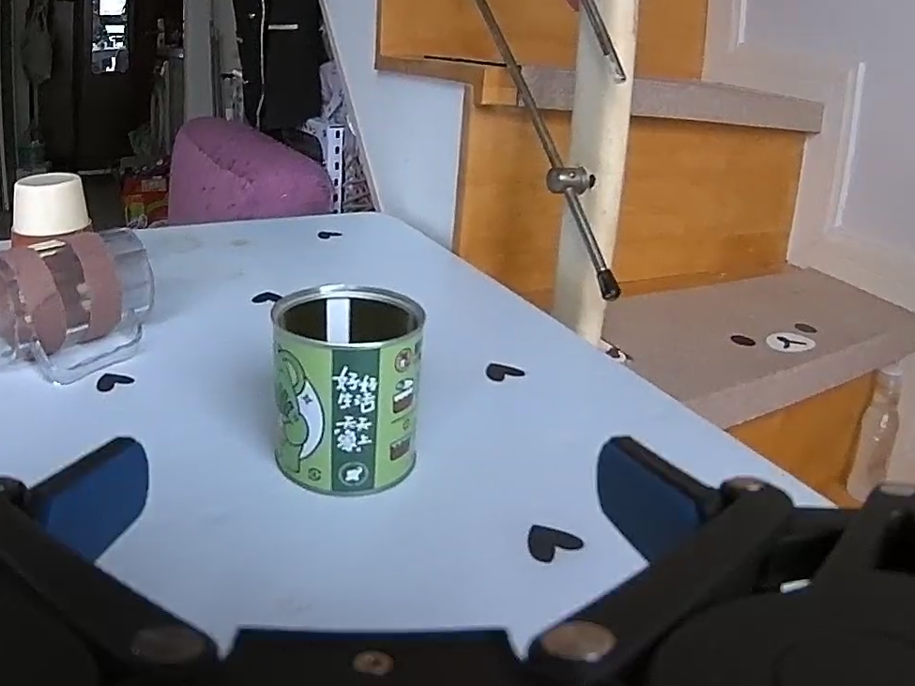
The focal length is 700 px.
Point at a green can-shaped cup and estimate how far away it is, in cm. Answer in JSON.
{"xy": [324, 388], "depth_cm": 30.9}
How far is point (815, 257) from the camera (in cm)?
87.3
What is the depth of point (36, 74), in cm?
389.9
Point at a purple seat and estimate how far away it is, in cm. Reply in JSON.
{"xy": [230, 172], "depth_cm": 107.8}
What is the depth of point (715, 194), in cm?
81.0
